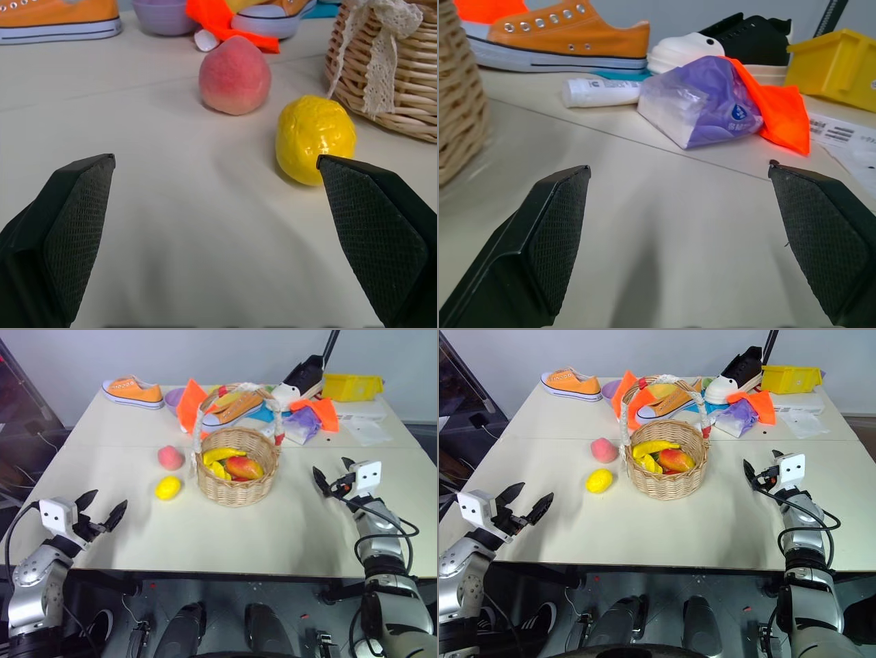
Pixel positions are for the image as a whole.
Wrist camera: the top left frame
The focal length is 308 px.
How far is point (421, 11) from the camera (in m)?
0.202
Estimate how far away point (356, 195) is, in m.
0.080
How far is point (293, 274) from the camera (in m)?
0.155
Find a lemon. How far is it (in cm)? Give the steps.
Position in the image: (314, 140)
Opposite edges: (279, 166), (345, 109)
Span in pixels = √((345 − 279)² + (166 − 109)²) = 87 px
Actual span ≈ 5.7 cm
Distance from the camera = focal length × actual span / span in pixels = 308 × 5.7 / 87 = 20.2 cm
